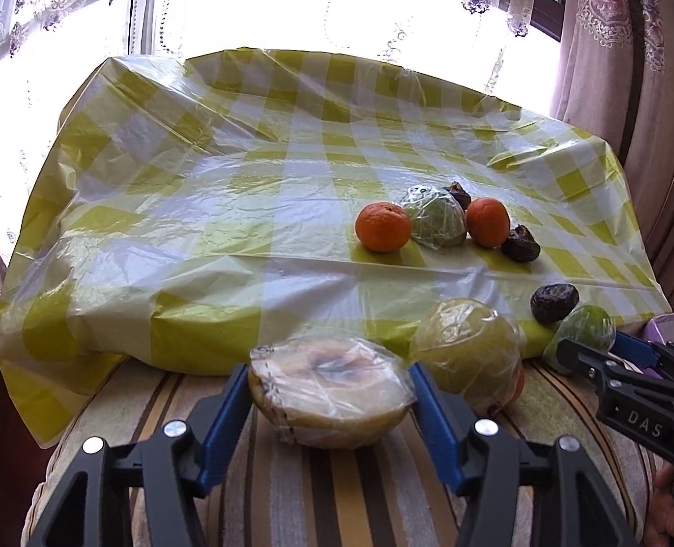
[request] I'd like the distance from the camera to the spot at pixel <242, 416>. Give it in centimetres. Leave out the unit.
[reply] 9.3
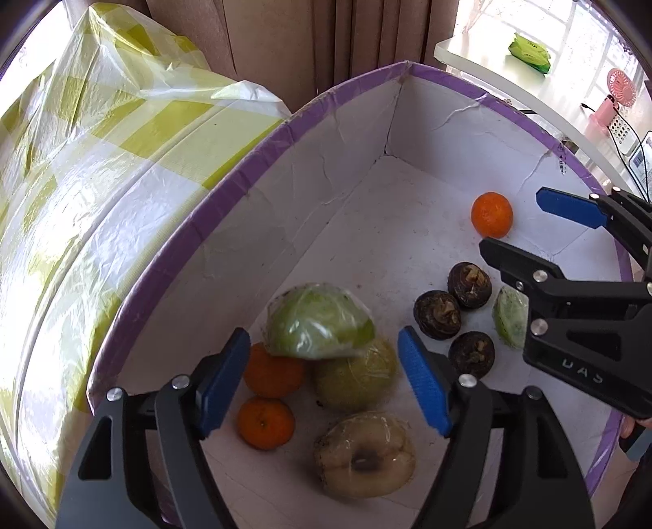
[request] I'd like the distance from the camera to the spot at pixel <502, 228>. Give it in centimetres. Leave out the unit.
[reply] 19.0
